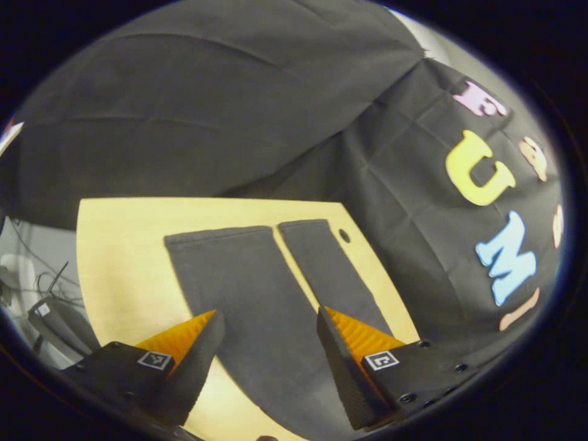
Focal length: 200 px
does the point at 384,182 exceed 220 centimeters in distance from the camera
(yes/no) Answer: no
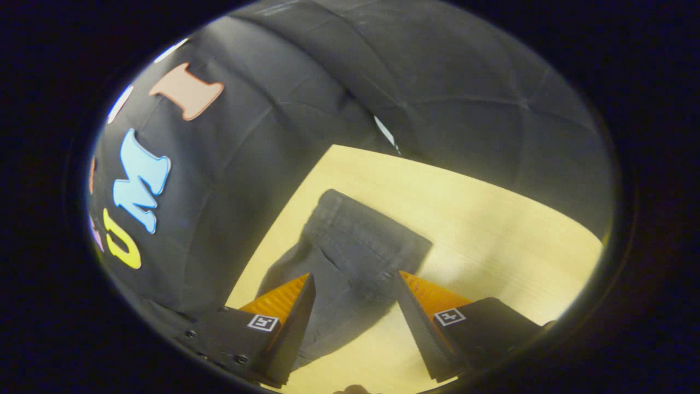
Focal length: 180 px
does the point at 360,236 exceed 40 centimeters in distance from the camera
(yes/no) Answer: no
